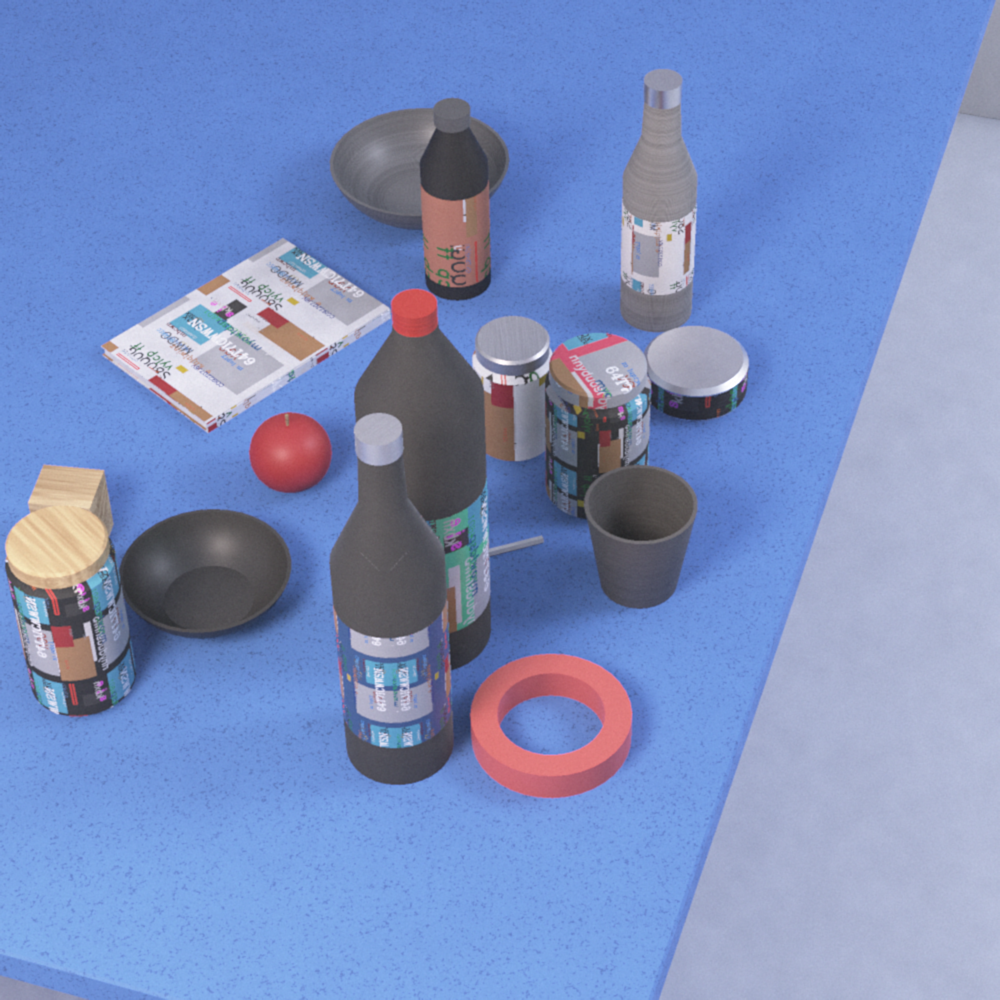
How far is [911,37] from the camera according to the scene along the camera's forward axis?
2.415 meters

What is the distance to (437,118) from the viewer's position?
6.687ft

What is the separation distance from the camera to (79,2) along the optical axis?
248.4cm

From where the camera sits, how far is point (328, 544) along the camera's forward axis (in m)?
1.940

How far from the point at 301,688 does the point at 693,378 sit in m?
0.418

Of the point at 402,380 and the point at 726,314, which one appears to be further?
the point at 726,314

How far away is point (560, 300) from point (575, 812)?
55.0cm

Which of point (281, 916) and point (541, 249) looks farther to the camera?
point (541, 249)

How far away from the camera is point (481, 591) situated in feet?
5.957

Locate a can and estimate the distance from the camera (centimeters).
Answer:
(696, 373), 202.1 centimeters

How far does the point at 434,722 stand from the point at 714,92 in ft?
2.784

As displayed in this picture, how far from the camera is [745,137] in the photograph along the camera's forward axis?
2305mm

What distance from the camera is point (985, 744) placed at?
2670mm

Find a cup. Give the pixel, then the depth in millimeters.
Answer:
(640,518), 1904 millimeters

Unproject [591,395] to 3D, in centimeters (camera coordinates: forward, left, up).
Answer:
(186.3, -6.7, 7.7)

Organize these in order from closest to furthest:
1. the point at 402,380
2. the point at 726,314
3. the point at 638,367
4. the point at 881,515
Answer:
the point at 402,380, the point at 638,367, the point at 726,314, the point at 881,515

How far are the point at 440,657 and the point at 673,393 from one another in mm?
402

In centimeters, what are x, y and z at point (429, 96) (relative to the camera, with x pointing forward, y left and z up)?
(236.0, 6.5, 37.4)

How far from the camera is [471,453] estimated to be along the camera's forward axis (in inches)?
67.52
